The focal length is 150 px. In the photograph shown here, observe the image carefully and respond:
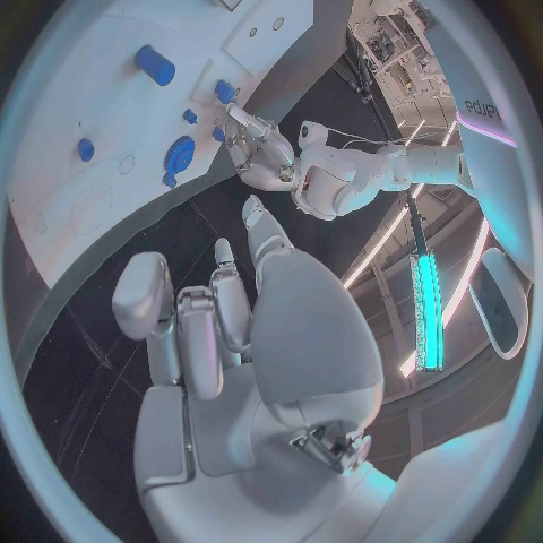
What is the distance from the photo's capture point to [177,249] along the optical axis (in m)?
0.754

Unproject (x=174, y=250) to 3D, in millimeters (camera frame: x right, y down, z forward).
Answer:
(-502, -91, 742)

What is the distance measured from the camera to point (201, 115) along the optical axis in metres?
0.185

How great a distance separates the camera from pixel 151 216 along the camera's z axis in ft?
0.867

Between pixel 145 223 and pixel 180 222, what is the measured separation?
0.597 meters

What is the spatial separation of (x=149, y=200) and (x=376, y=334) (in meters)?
3.156

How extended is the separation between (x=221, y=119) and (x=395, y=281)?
3221 millimetres

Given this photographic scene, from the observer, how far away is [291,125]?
595 mm

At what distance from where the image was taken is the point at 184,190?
0.339m

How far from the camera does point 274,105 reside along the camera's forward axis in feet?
1.238

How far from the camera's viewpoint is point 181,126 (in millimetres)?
165

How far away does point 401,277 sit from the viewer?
2175mm

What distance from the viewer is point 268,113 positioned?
398mm

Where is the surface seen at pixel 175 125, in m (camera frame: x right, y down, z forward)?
(-0.128, -0.166, 0.154)

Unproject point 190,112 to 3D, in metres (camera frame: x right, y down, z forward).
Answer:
(-0.108, -0.180, 0.154)
